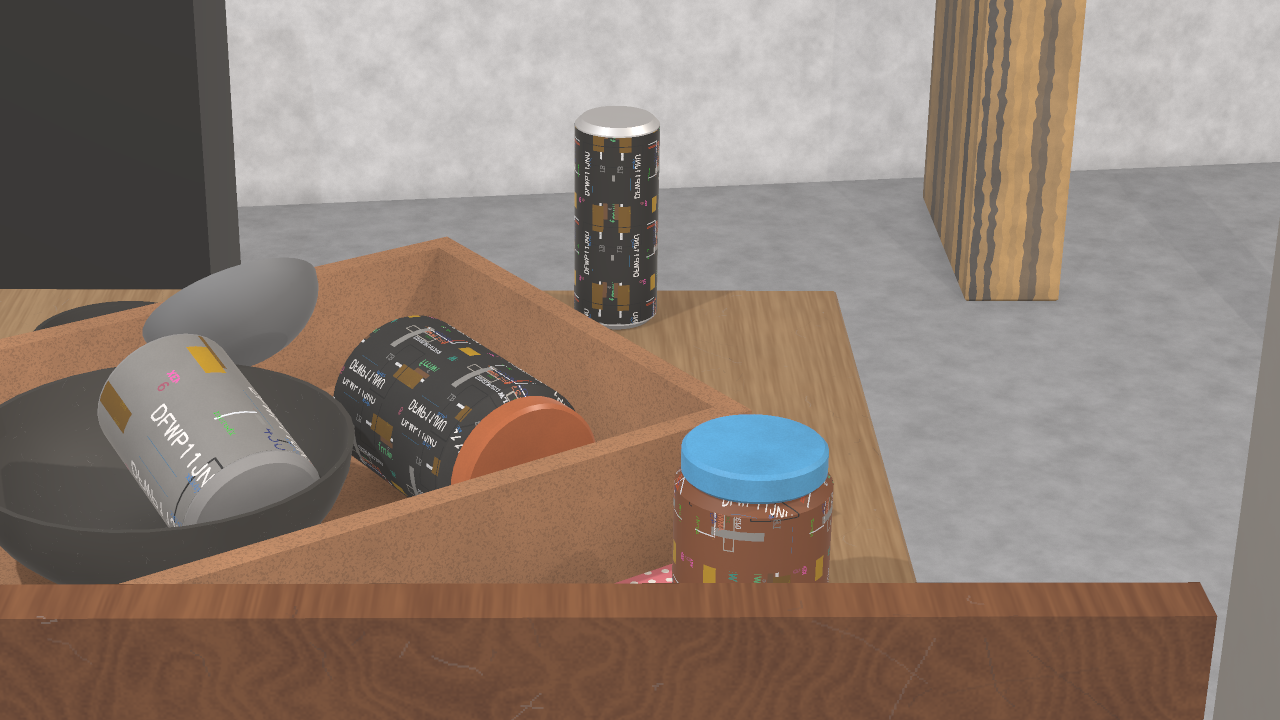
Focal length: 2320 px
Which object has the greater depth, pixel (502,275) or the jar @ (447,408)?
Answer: Pixel (502,275)
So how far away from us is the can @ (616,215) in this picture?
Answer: About 1.44m
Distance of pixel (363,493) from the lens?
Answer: About 1.25m
